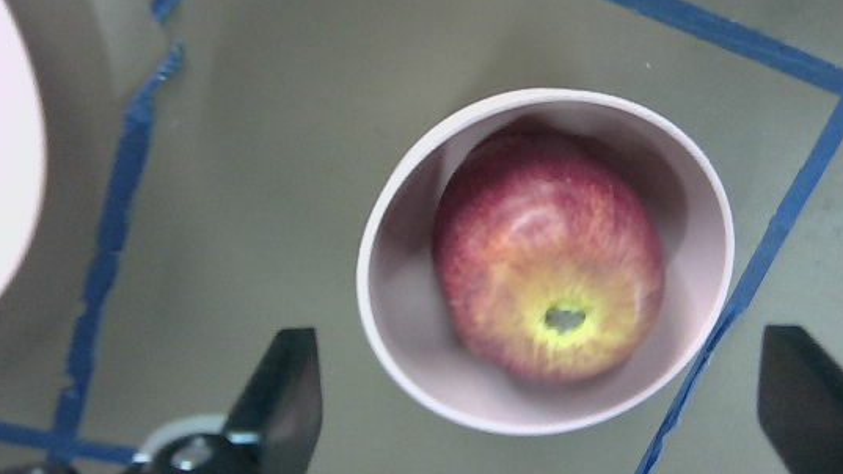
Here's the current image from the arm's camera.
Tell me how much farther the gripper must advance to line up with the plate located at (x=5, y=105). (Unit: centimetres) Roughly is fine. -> Approximately 7 cm
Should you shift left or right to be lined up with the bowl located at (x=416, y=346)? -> Left
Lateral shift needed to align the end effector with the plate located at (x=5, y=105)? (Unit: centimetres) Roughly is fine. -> 16 cm left
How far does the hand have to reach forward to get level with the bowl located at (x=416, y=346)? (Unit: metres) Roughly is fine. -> Approximately 0.08 m
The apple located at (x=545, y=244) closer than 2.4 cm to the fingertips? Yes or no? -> No
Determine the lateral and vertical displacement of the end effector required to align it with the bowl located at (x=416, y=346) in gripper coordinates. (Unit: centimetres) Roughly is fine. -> 4 cm left / 4 cm down
